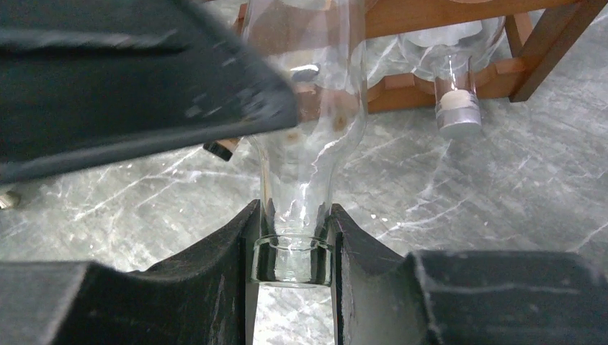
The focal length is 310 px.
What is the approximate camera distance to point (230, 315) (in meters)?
0.081

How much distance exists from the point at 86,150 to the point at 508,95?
13.44 inches

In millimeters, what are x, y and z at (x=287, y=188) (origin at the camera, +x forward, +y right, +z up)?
(125, -7, -6)

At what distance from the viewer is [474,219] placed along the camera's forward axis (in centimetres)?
27.4

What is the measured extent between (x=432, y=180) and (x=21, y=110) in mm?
292

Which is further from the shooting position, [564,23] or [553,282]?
[564,23]

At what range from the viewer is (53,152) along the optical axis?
0.065 meters

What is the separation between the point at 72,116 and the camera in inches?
2.61

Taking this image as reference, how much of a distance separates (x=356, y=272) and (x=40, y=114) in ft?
0.238

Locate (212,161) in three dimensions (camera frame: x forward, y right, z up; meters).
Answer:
(0.360, -0.104, 0.013)

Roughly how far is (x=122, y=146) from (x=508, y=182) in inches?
11.99

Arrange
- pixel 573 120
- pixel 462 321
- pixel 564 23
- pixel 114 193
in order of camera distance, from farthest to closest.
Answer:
pixel 114 193
pixel 573 120
pixel 564 23
pixel 462 321

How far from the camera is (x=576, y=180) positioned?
0.263 metres

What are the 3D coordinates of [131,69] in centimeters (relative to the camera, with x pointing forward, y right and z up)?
(7.1, -3.9, 2.3)

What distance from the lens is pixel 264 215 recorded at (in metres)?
0.126

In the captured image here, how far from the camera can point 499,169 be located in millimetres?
281

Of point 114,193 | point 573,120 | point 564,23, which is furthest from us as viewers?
point 114,193

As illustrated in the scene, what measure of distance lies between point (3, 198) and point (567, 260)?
0.550 meters

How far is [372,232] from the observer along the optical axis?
293mm

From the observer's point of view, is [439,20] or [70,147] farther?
[439,20]

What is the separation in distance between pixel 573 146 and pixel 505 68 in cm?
9.5

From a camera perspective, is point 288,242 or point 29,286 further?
point 288,242

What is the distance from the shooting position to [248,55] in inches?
3.29
